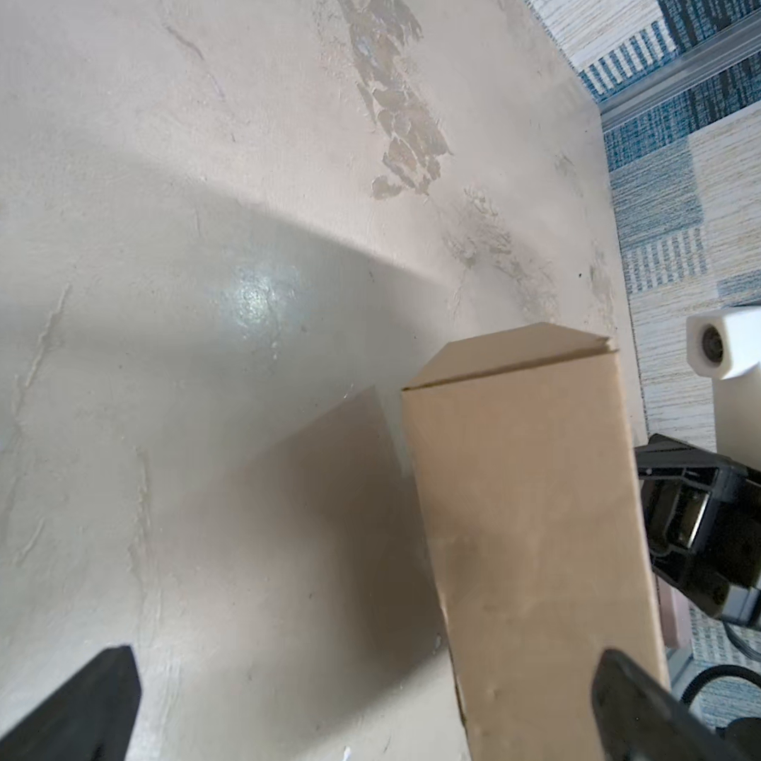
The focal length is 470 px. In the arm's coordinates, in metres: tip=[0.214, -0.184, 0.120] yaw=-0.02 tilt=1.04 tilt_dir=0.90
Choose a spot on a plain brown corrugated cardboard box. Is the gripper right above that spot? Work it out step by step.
Plain brown corrugated cardboard box: pixel (513, 407)
Where the gripper would land: (150, 625)
Offset right in the image ≈ 0.036 m
Offset up in the image ≈ 0.057 m
Image right, in the arm's axes = (cos(yaw), sin(yaw)) = (cos(-0.02), sin(-0.02)) = (1.000, -0.020)
Image up, in the arm's axes = (-sin(yaw), cos(yaw)) = (0.020, 1.000)
Move = offset right × image right + offset up × image up = 0.036 × (1.000, -0.020) + 0.057 × (0.020, 1.000) = (0.037, 0.056) m
Goal = tip + move = (0.214, -0.184) + (0.037, 0.056) = (0.251, -0.128) m
Distance to move = √(0.037² + 0.056²) = 0.067 m
Lined up (within 0.02 m)? 0.067 ≥ 0.02, so no
